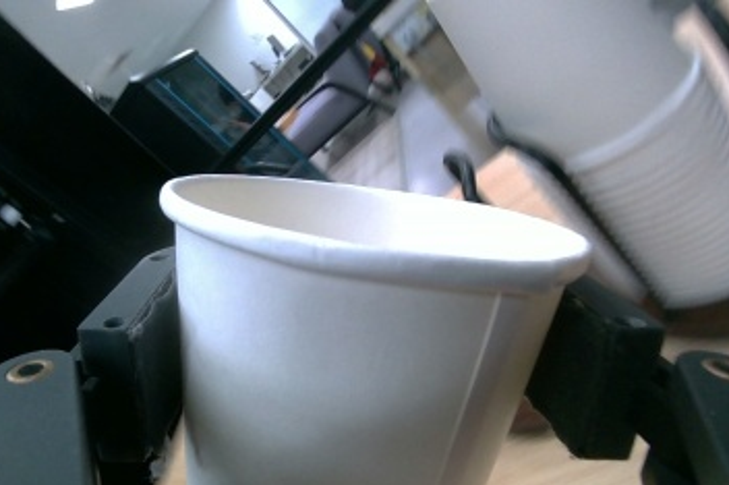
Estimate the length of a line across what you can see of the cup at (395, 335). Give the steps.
Physical size ≈ 5.5 cm
Edge pixels: (183, 335), (543, 335)
Size in pixels = 543 - 183 = 360 px
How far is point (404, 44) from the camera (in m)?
1.370
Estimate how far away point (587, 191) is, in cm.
19.2
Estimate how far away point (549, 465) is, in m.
0.225
